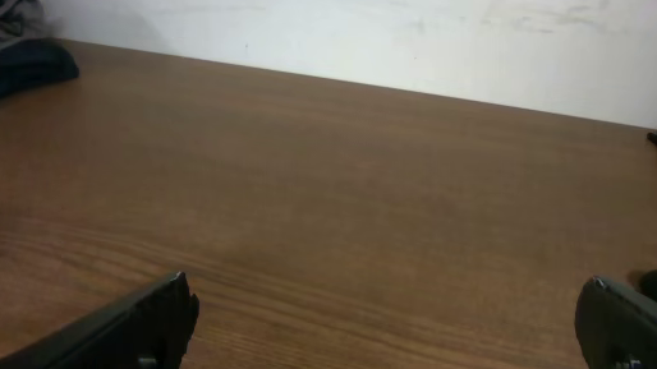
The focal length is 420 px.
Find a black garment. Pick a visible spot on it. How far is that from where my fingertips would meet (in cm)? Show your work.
Where the fingertips would meet: pixel (384, 295), depth ≈ 9.5 cm
Black garment: pixel (35, 63), depth ≈ 52.9 cm
Ahead = object depth - fingertip depth = 52.9 - 9.5 = 43.4 cm
Right of the fingertips ≈ -45.1 cm
Down from the fingertips ≈ -13.8 cm
Straight-line distance = √(ahead² + right² + down²) = √(43.4² + (-45.1)² + (-13.8)²) = 64.1 cm
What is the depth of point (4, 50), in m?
0.512
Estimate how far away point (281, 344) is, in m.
0.260
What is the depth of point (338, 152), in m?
0.461
